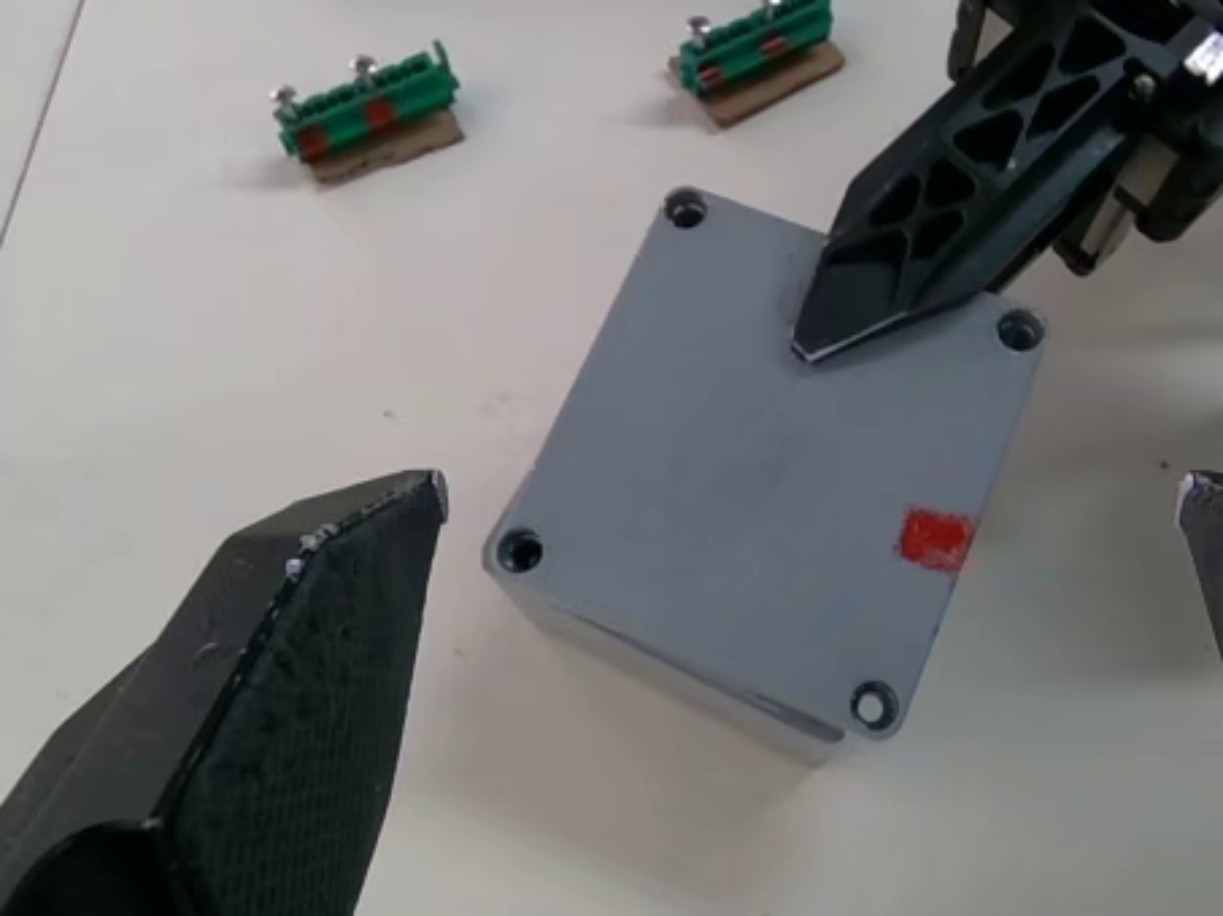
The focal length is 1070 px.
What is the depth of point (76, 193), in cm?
28.8
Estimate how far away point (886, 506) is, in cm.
17.5
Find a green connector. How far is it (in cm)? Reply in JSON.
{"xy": [722, 55], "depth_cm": 28.2}
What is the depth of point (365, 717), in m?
0.080
